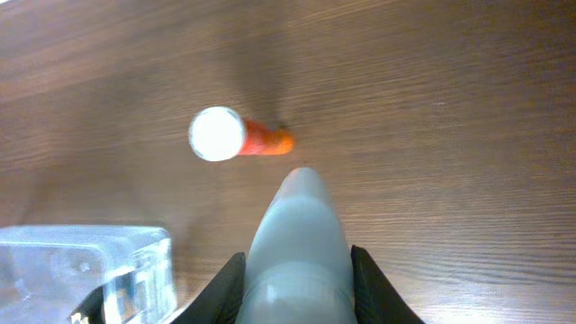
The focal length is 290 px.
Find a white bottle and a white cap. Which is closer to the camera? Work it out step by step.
White bottle: at (299, 280), depth ≈ 7.0 cm
White cap: at (217, 130), depth ≈ 18.4 cm
Depths: 7.0 < 18.4
Answer: white bottle
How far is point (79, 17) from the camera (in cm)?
39.4
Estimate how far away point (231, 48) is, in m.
0.327
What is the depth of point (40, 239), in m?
0.298
